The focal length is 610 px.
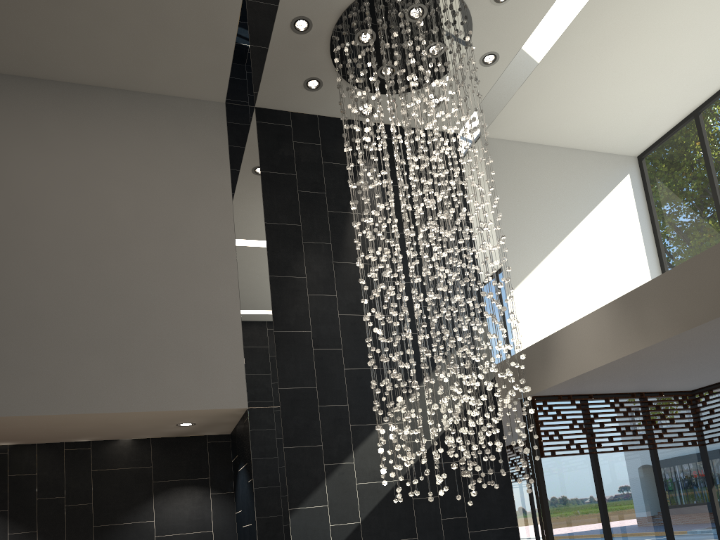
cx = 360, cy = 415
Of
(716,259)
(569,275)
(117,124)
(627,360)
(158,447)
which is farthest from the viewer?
(569,275)

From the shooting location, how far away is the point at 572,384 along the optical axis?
6042mm

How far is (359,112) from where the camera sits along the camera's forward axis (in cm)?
590

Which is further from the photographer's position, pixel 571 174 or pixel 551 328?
pixel 571 174

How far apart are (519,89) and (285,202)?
108 inches

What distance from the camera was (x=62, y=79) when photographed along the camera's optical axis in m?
5.56

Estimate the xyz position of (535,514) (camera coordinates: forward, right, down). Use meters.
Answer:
(6.22, 1.80, 1.01)

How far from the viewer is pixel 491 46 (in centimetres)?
571

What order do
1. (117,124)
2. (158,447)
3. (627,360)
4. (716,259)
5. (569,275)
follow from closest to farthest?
(716,259), (627,360), (117,124), (158,447), (569,275)

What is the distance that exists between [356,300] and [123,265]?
2.19 meters

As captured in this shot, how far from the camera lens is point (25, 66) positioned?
5.37m

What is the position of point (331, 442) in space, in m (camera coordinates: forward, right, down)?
(5.68, -0.27, 0.25)

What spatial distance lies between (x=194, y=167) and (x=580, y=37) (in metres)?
3.86

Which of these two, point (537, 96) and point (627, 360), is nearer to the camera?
point (627, 360)

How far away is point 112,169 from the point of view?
219 inches

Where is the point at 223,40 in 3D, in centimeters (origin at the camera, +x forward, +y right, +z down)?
(532, -120, -329)

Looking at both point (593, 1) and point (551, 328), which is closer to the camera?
point (593, 1)

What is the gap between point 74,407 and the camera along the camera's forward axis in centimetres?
503

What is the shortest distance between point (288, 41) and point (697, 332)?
4.26 meters

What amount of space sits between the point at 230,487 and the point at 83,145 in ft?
11.7

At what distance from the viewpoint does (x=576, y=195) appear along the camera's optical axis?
24.1ft

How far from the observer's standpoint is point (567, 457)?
21.3ft

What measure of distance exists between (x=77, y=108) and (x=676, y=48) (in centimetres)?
581
